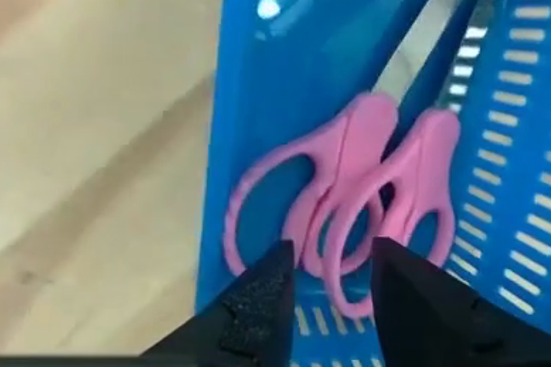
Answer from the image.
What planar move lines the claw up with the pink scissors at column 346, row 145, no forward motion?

Roughly 0.8 cm right and 1.4 cm up.

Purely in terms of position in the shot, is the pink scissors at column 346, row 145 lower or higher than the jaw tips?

The pink scissors at column 346, row 145 is higher in the shot.

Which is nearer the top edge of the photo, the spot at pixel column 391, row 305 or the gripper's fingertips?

The gripper's fingertips are closer to the top edge than the spot at pixel column 391, row 305.

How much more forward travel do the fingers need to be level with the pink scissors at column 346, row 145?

4.8 cm ahead.

